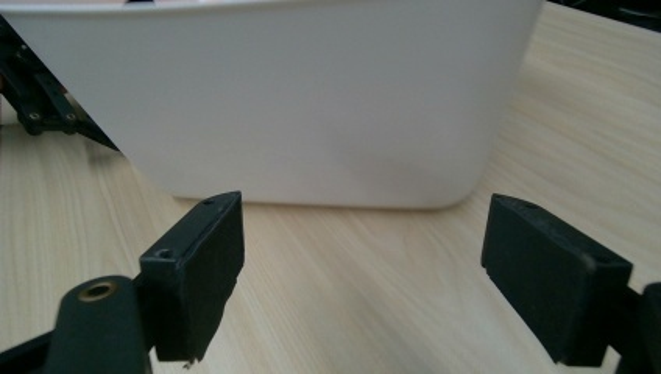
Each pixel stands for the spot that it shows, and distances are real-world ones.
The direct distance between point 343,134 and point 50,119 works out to 25.0cm.
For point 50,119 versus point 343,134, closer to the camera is point 343,134.
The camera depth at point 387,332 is 18.3cm.
